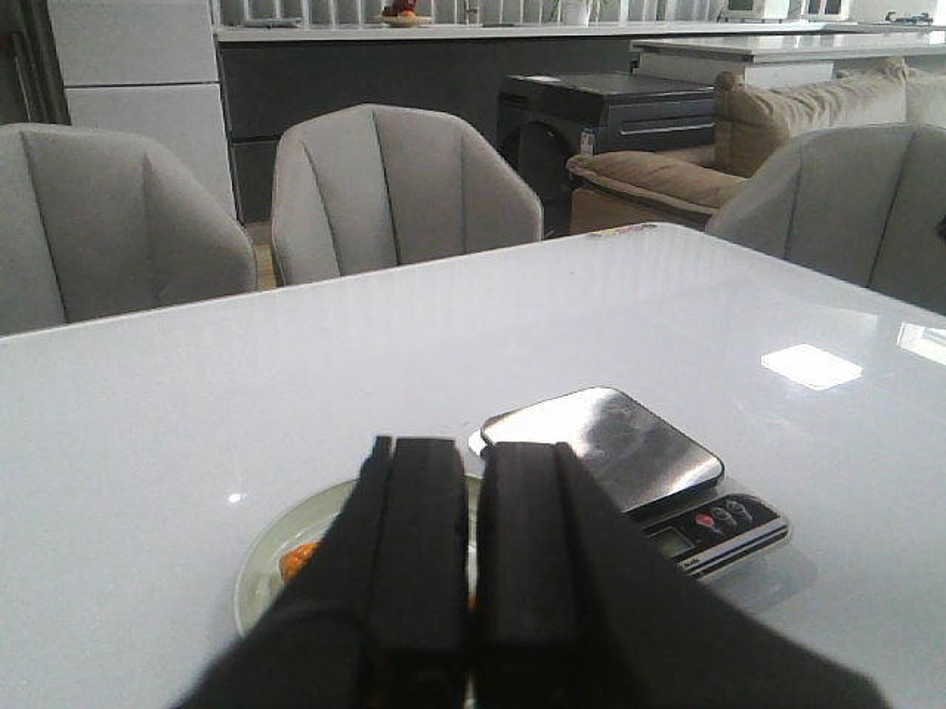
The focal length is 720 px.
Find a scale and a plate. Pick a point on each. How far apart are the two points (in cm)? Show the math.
Scale: at (704, 523), depth ≈ 48.3 cm
Plate: at (306, 523), depth ≈ 48.5 cm
Offset in the image plane ≈ 26.4 cm
Depth offset = 48.5 - 48.3 = 0.2 cm
Distance = sqrt(offset in the image plane^2 + depth offset^2) = sqrt(26.4^2 + 0.2^2) = 26.4 cm
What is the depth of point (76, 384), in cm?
68.9
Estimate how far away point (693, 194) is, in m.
1.689
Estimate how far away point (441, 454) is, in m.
0.108
